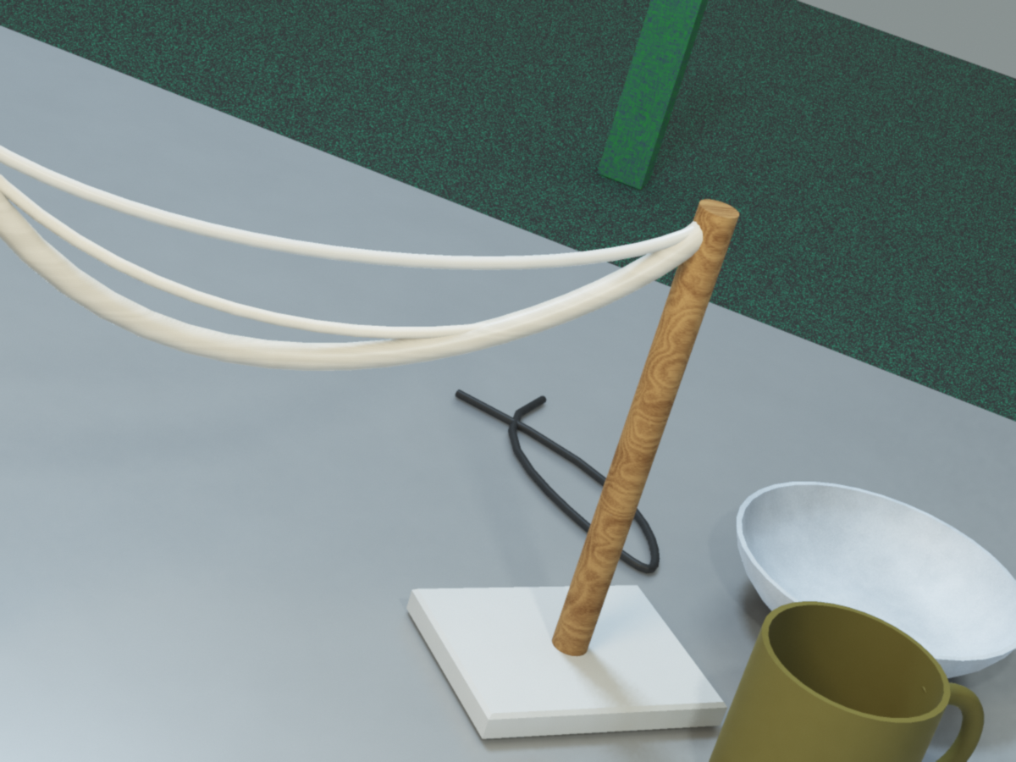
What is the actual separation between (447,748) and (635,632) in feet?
0.46

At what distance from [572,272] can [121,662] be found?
1.991 feet

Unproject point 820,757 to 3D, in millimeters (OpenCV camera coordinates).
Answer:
(134, 161, 858)

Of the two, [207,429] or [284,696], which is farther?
[207,429]

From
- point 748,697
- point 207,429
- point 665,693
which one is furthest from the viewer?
point 207,429

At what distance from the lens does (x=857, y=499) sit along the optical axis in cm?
114.4

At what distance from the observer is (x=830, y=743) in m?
0.85

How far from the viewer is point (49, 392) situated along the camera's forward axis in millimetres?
1080

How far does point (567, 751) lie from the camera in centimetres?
92.1

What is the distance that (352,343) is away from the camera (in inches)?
32.71

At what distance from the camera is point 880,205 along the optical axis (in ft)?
13.70

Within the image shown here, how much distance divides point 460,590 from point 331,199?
49.9 cm

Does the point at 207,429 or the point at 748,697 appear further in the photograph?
the point at 207,429

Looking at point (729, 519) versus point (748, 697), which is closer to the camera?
point (748, 697)

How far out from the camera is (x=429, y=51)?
4.28 meters

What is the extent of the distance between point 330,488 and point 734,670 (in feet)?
0.77

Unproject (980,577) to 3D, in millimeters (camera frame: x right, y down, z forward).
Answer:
(263, 110, 1114)

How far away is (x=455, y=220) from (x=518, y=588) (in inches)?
19.45

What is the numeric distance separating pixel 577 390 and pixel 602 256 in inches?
15.95

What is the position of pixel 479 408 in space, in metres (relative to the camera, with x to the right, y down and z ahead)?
(-0.017, 0.016, 1.194)

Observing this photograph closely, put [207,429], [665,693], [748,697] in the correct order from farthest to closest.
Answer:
[207,429] → [665,693] → [748,697]

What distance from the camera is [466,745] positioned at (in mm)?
905

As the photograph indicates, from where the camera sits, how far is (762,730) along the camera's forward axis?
87.3cm
